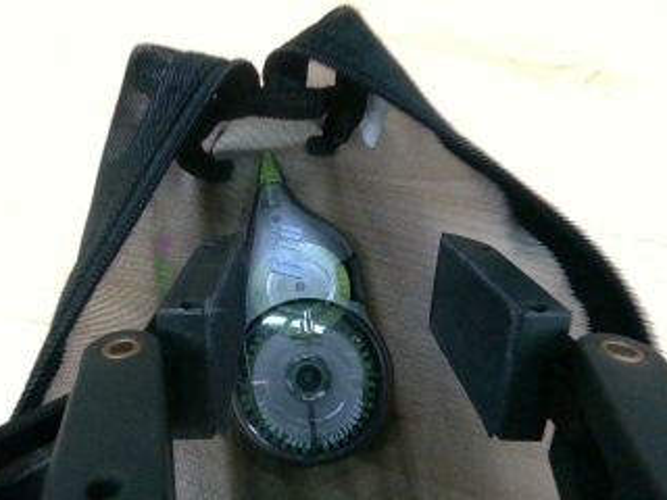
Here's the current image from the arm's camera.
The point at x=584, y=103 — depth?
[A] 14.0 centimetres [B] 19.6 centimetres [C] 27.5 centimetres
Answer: B
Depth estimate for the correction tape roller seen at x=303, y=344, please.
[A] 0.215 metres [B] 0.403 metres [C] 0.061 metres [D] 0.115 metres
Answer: D
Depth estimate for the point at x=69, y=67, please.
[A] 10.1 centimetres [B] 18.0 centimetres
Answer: B
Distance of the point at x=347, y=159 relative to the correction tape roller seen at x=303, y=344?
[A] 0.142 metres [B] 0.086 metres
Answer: B
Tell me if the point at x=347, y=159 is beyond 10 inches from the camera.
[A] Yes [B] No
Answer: B
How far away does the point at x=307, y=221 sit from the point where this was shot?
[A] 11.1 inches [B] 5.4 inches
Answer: B
